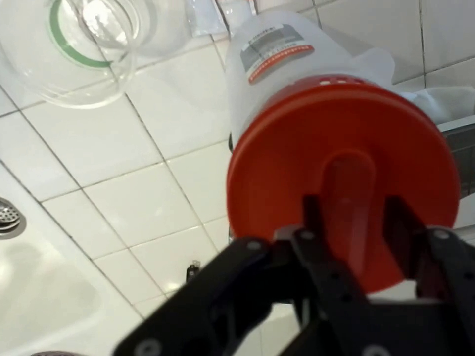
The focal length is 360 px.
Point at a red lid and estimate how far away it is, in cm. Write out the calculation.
Position in the image: (340, 142)
Edge pixels: (242, 135), (452, 222)
Size in the image = sqrt((452 - 242)^2 + (222 - 135)^2) = 227 px
Real size ≈ 11.2 cm
Distance = focal length * real size / size in the image = 360 * 11.2 / 227 = 17.8 cm
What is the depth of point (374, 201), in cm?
17.7
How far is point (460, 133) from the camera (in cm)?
43.6
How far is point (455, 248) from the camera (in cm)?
11.9
